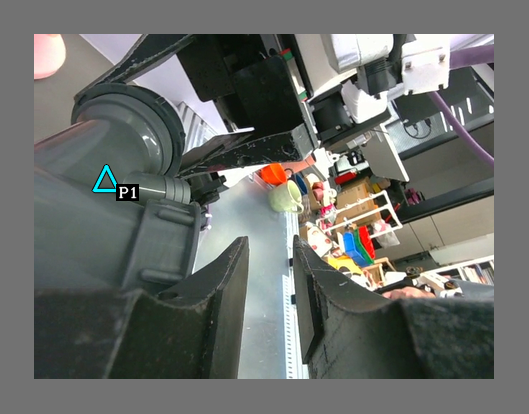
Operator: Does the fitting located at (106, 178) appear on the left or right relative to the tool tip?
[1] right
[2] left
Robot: 2
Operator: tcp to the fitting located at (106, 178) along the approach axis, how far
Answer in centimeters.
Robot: 1.3 centimetres.
